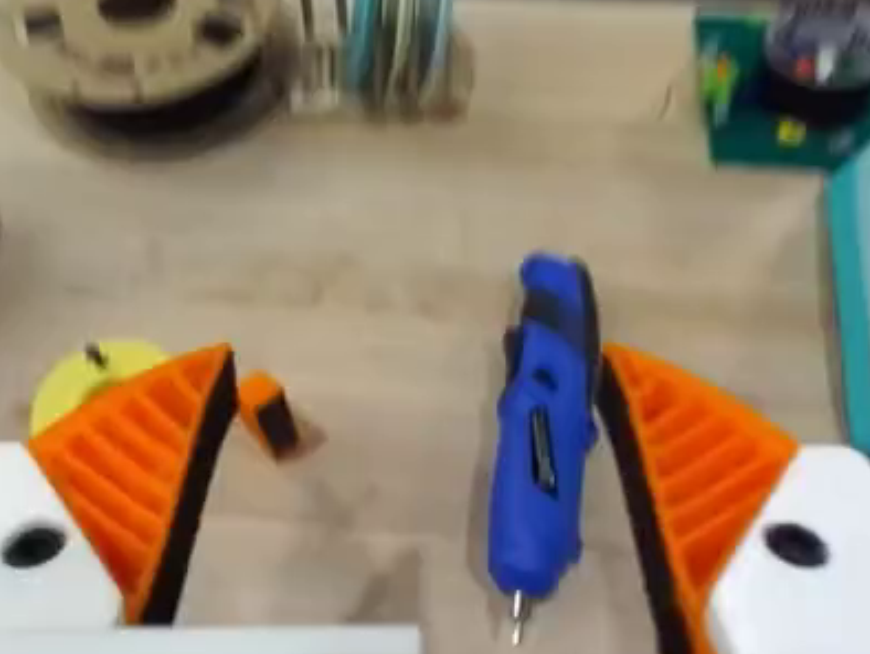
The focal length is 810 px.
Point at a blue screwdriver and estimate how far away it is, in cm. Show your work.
Location: (550, 339)
Endpoints: (497, 446), (585, 454)
Apparent span = √((585 - 497)² + (454 - 446)²) = 88 px
Real span ≈ 4.7 cm
Distance from the camera = focal length × real span / apparent span = 810 × 4.7 / 88 = 43.3 cm
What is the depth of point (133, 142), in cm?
58.4
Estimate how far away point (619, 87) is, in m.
0.615
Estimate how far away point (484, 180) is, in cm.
56.9
